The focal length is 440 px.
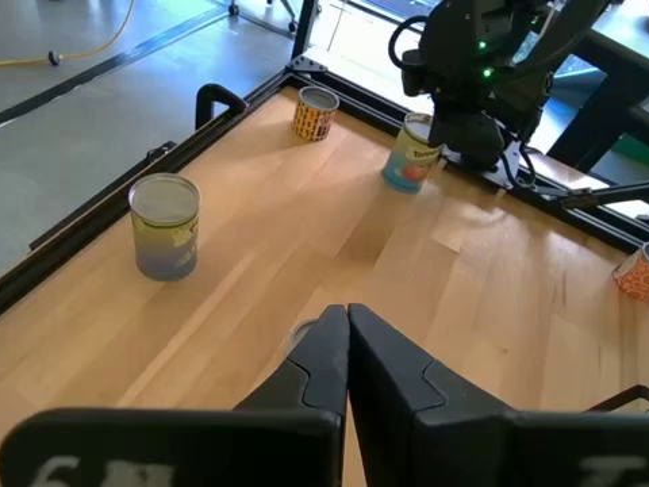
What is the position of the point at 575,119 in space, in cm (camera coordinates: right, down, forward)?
(60.1, -29.8, 108.1)

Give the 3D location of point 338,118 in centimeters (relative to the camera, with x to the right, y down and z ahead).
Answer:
(2.4, -21.9, 77.0)

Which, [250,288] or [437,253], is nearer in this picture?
[250,288]

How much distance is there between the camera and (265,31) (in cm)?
280.2

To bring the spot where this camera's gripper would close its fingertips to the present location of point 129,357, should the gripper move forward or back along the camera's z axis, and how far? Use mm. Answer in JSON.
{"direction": "forward", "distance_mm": 300}

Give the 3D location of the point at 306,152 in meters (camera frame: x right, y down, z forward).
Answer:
(-0.030, -0.142, 0.685)

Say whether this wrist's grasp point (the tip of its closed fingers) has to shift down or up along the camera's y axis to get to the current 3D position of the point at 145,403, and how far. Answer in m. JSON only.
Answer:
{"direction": "down", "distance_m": 0.126}

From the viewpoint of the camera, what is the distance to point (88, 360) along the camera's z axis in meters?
0.397

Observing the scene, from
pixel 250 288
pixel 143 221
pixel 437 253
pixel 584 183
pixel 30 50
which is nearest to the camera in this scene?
pixel 143 221

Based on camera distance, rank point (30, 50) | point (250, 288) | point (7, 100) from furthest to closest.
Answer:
point (30, 50)
point (7, 100)
point (250, 288)

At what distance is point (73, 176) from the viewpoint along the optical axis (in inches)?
63.85

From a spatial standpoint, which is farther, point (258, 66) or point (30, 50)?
point (258, 66)

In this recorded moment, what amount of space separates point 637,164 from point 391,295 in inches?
113.33

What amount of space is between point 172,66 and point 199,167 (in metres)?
1.973

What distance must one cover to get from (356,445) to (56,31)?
263.4 centimetres

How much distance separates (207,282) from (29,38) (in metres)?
2.366

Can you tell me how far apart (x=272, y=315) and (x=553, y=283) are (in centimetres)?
41.6

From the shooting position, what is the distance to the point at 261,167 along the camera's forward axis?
63.6 centimetres

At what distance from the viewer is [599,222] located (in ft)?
2.445

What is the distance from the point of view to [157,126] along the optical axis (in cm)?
193.8

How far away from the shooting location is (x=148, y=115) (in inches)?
77.59

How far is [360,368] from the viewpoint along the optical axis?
86 mm

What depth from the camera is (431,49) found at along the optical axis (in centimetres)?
46.2

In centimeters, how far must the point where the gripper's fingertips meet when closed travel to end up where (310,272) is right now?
42.6

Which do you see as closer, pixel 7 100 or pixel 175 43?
pixel 7 100

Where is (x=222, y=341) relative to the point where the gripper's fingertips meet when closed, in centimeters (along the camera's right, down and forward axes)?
(-11.0, 8.1, 33.7)

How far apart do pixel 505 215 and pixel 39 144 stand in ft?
5.787
